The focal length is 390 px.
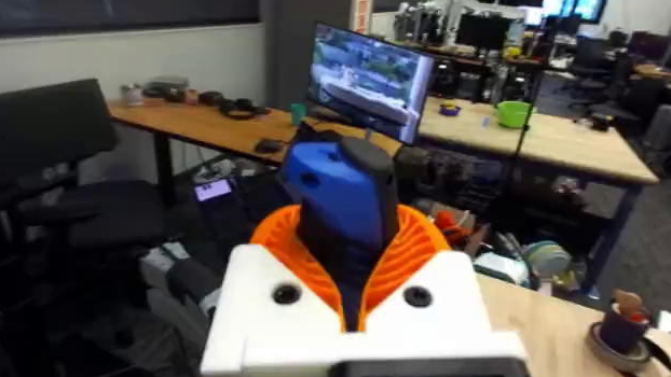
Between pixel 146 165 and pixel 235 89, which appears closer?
pixel 146 165

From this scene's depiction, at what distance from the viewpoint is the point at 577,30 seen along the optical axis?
704.8 cm

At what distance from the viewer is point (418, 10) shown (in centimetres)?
531.7

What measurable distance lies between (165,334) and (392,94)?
4.907ft

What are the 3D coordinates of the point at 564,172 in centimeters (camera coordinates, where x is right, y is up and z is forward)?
(119.3, 8.2, 204.0)

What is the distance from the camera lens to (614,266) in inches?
99.11

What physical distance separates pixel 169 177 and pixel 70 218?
1.359 m

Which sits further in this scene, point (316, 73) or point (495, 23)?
point (495, 23)

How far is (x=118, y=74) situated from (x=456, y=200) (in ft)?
7.869

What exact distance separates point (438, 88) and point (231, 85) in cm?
170.7

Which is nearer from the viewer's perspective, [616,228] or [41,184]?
[41,184]

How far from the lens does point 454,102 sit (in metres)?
2.874

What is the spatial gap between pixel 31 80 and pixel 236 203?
1.539 meters

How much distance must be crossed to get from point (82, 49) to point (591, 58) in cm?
759.5

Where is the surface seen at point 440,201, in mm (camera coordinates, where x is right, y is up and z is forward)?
(793, -102, 2971)

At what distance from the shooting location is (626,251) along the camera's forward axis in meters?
2.686

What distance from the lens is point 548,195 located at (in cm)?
236.1

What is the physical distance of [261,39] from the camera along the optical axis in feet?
11.725

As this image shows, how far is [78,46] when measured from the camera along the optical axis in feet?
6.969

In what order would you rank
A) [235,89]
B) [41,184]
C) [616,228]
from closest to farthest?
[41,184] < [616,228] < [235,89]

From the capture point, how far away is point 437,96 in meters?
3.018

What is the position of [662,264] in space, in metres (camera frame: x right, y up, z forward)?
(2.168, -0.505, 2.595)

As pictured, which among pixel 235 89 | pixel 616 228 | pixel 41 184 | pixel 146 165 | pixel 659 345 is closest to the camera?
pixel 659 345
